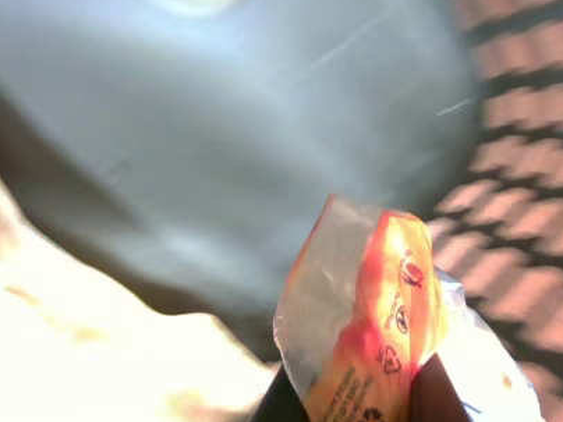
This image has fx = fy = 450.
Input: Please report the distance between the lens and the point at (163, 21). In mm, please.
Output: about 207 mm
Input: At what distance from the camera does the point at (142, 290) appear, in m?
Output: about 0.225 m
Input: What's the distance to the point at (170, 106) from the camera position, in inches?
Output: about 8.5 in
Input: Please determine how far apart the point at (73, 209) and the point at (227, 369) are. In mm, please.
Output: about 101 mm
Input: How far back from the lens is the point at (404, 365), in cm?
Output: about 6.8 cm
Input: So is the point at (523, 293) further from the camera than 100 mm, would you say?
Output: yes
